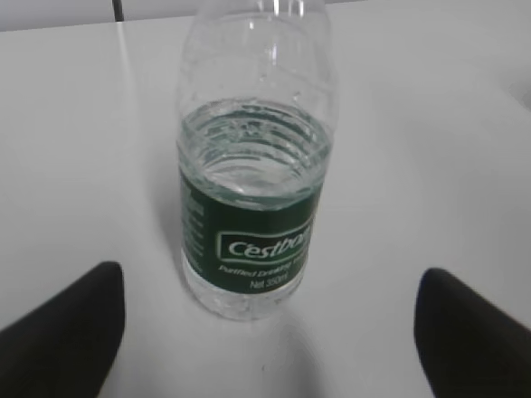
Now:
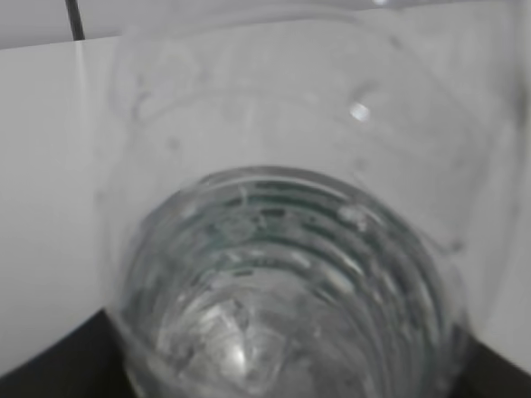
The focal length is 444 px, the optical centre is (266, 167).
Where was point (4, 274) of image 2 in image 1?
[84, 176]
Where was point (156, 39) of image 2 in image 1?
[180, 22]
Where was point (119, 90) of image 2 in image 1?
[153, 61]
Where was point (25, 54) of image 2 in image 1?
[79, 31]
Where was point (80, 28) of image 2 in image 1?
[121, 12]
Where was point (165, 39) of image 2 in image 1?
[188, 22]
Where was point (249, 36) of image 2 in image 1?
[256, 22]
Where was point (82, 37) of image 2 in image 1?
[122, 19]
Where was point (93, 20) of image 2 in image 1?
[131, 5]
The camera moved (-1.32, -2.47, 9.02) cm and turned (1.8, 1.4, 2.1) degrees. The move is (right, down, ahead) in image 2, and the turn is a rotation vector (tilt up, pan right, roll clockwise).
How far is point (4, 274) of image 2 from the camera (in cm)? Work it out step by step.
Same point in image 1: (84, 176)
Lens distortion: small
Without the rotation = (84, 176) rotated by (-1.8, -1.4, -2.1) degrees = (72, 197)
Shift in y = 197 - 274 = -77 px
Pixels from centre = 197 - 167 = 30 px
Depth = (focal length · move down - pixels from centre · move ahead) / shift = (444 · (-2.47) - 30 · 9.02) / (-77) = (-1096.68 - 270.6) / (-77) = -1367.28 / (-77) = 17.8 cm
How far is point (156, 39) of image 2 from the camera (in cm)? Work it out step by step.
Same point in image 1: (180, 22)
Lens distortion: small
Without the rotation = (180, 22) rotated by (-1.8, -1.4, -2.1) degrees = (165, 40)
Shift in x = 165 - 156 = 9 px, too small to triangulate
Depth ≈ 36.5 cm
